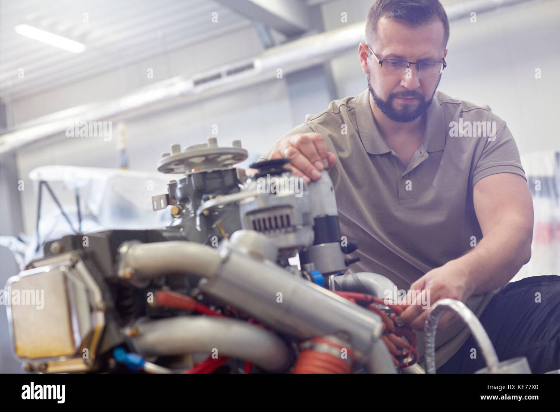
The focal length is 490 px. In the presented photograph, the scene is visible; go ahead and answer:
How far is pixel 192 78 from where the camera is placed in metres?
4.69

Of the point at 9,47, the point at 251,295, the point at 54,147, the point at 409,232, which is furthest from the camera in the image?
the point at 54,147

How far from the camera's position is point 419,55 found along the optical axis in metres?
1.24

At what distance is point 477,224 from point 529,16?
3.40 m

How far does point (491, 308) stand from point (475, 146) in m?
0.41

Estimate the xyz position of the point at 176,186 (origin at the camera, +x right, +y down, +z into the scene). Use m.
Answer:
(-0.18, -0.03, 0.86)

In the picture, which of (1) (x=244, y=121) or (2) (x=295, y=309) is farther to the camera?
(1) (x=244, y=121)

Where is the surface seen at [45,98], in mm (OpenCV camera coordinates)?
(-3028, -1396, 6387)

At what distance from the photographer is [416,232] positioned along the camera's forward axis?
1.26 metres

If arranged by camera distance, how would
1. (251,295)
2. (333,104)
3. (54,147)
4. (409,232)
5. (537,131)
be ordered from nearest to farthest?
(251,295)
(409,232)
(333,104)
(537,131)
(54,147)

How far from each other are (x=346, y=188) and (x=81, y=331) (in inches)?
33.6

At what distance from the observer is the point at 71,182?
4.18 meters

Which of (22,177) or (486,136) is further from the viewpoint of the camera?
(22,177)

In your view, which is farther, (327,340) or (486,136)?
(486,136)

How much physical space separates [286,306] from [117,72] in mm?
5988

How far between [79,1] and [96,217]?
1.93 meters

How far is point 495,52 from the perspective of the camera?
4.07 m

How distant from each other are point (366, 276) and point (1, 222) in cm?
633

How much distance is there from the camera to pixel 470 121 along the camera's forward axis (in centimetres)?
133

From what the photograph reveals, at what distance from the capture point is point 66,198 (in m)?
5.88

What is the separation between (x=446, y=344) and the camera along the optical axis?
114cm

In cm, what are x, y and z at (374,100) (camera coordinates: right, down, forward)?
(26, -30, 139)

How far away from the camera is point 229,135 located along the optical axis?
5.34m
